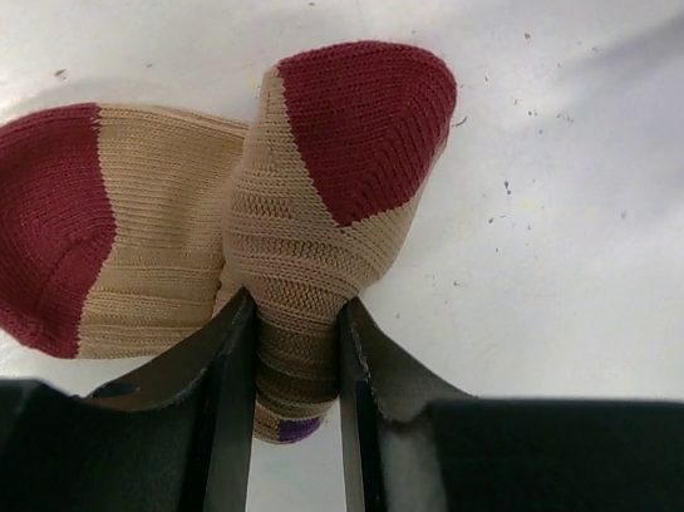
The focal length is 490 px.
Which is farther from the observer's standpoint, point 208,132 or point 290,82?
point 208,132

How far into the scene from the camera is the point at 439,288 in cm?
20.4

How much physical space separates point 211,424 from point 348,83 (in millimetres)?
79

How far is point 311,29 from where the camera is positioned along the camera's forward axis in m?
0.166

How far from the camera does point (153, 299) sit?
0.151 m

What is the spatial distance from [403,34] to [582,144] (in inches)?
4.02

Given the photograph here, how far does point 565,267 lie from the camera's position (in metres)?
0.232

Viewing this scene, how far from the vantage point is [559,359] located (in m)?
0.239

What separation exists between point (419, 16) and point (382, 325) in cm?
11.9

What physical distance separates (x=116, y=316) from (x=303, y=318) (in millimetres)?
63

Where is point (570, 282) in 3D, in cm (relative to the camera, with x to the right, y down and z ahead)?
(10.7, 1.3, 23.4)

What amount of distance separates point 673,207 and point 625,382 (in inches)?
3.67

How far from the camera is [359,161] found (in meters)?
0.118

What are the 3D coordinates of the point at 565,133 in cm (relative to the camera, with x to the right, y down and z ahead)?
(9.9, -5.4, 22.0)

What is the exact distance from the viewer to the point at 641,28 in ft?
0.751

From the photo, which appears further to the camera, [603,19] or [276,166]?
[603,19]

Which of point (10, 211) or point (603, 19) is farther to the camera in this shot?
point (603, 19)

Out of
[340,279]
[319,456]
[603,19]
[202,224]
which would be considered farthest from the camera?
[603,19]

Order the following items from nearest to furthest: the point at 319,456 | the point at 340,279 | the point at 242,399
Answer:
the point at 242,399 → the point at 340,279 → the point at 319,456

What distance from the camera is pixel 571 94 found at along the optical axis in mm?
217

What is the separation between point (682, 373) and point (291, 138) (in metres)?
0.275

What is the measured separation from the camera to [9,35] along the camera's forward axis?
0.131 meters

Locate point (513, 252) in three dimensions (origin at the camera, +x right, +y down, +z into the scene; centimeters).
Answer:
(7.5, -0.1, 21.8)
